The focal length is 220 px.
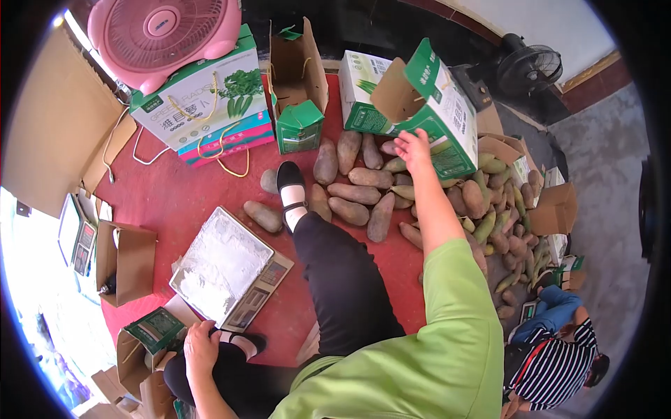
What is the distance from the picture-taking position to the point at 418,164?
0.418m

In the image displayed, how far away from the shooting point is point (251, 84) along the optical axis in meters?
0.478

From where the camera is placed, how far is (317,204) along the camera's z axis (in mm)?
675

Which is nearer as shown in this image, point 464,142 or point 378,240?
point 464,142

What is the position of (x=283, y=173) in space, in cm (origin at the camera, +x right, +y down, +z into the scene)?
(-13.9, -10.5, 63.4)

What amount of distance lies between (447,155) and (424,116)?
13.9 cm

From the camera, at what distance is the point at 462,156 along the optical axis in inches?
19.48

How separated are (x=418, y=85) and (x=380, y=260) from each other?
0.583 m

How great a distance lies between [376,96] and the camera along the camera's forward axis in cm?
52.3

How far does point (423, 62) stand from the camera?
45.0 cm

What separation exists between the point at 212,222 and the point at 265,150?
0.324 meters

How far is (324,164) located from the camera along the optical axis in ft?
2.266

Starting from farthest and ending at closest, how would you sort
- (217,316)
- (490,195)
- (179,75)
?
(490,195), (217,316), (179,75)

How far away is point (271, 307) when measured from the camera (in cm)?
67.4

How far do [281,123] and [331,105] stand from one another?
36.2 cm

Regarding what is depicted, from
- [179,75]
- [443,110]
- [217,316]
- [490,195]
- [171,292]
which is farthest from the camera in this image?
[490,195]

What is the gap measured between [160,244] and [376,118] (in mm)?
914

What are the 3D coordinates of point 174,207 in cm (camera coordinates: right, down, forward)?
(-58.2, -0.2, 65.5)

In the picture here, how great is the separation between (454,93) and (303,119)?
0.463 m

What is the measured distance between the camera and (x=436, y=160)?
1.811 ft

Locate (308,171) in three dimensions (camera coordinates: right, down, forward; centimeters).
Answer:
(-7.3, -13.2, 75.4)

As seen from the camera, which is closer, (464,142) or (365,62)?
(464,142)

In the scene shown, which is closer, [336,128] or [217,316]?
[217,316]
